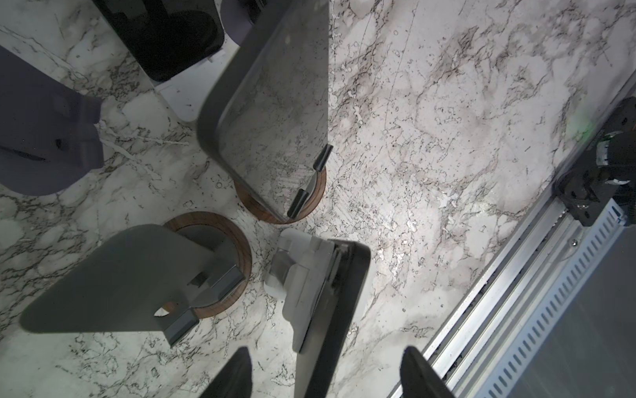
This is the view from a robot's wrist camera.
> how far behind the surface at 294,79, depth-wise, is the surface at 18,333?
11.5 cm
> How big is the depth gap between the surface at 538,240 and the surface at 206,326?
9.2 cm
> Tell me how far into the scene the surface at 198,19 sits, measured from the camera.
21.3 cm
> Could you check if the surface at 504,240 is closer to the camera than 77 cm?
yes
